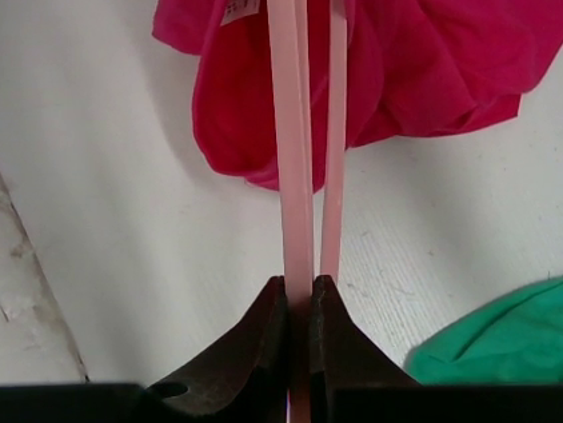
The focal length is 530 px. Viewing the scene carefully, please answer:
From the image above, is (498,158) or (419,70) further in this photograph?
(498,158)

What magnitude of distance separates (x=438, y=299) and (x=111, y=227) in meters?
0.227

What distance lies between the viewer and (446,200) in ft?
1.232

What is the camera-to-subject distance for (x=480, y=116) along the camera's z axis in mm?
379

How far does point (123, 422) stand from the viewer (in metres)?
0.033

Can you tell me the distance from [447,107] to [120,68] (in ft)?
0.732

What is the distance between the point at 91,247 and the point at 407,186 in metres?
0.218

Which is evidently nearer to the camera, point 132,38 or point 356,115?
point 356,115

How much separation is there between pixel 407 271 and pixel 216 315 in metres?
0.134

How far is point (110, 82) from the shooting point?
0.366 m

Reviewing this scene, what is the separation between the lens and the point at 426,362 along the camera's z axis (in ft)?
1.152

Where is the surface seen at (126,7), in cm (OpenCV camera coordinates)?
(-10.7, -14.2, 37.6)

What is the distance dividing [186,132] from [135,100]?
0.132 ft

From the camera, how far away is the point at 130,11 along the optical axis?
37.5 centimetres

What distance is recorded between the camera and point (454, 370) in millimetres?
349

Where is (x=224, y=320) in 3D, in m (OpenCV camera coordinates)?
(-0.037, 0.072, 0.348)

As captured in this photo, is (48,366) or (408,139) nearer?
(48,366)

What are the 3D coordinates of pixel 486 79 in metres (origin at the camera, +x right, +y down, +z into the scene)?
(0.144, -0.093, 0.361)

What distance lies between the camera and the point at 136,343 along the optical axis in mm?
341

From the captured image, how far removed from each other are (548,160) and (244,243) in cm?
23.9

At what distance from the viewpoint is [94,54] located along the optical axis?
36.8 cm
